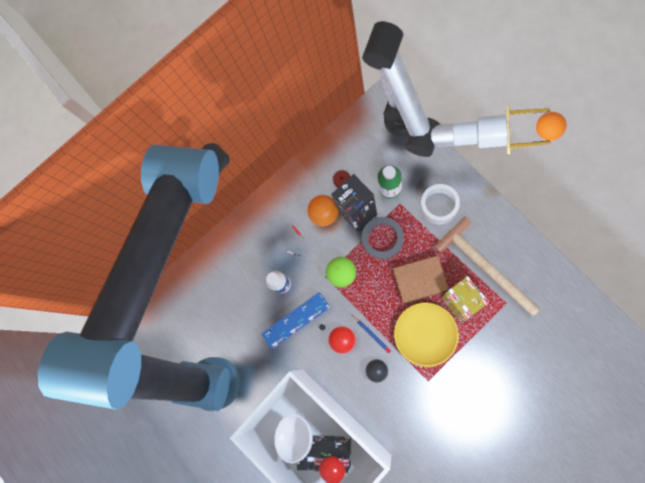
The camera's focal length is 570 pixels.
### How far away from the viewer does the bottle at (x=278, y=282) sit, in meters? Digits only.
1.40

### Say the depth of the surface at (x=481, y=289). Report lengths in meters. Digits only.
1.42

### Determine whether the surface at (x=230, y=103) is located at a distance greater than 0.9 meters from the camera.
yes

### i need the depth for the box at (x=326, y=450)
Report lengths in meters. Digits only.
1.32

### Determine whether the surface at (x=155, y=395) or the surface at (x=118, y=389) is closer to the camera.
surface at (x=118, y=389)

